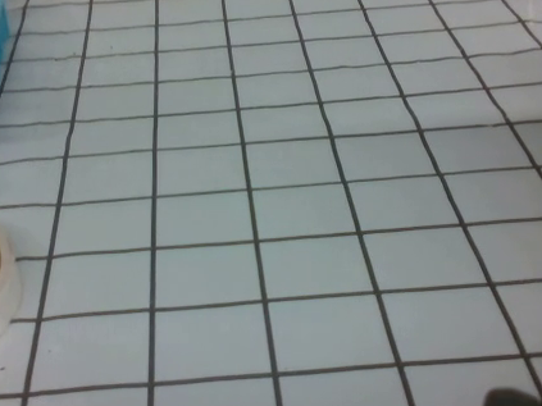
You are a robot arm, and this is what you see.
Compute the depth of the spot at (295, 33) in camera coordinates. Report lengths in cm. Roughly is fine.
50
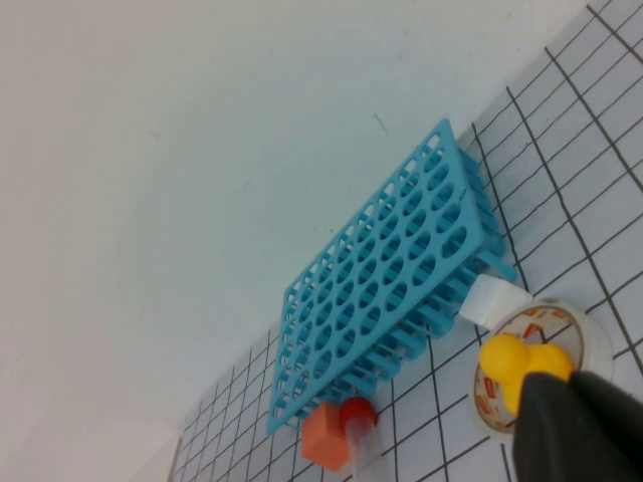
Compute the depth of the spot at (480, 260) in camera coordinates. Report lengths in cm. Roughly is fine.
44
